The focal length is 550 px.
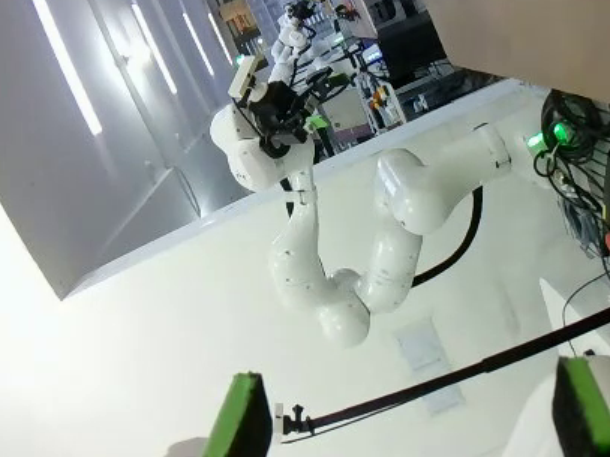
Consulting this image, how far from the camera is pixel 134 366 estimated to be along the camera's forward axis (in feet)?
5.003

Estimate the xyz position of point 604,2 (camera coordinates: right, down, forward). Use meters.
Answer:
(0.333, -0.255, 0.511)

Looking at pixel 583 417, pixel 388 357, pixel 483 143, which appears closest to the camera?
pixel 583 417

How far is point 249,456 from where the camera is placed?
0.115 meters

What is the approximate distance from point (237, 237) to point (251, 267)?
0.085 m

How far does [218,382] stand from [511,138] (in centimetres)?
101.8

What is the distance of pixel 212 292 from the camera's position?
1425 mm

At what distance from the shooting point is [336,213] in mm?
1311

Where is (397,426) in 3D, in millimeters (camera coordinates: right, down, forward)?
(256, 567, 1474)

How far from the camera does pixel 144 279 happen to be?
1.449 m

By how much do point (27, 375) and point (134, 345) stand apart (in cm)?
46.9

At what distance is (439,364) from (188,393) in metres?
0.717

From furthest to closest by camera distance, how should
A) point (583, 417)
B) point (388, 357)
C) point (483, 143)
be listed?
1. point (388, 357)
2. point (483, 143)
3. point (583, 417)

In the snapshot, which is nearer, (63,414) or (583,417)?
(583,417)

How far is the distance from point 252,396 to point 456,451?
155.4 cm

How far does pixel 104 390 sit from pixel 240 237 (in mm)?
689

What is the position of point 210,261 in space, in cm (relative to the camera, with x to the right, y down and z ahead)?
(-24.6, 8.6, 140.4)

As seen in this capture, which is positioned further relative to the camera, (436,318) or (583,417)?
(436,318)

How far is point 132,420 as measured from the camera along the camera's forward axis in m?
1.576

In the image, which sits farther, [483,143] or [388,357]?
[388,357]

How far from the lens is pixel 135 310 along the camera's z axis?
4.851 ft

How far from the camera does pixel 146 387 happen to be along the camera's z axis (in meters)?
1.536

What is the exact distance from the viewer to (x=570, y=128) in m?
0.894
